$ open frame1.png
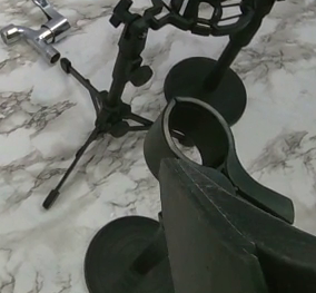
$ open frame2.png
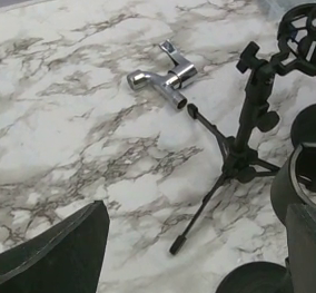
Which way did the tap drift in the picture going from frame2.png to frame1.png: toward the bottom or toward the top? Toward the top.
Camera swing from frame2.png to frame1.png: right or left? Right.
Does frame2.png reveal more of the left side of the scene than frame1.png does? Yes.
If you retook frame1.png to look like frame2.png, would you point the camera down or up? Up.
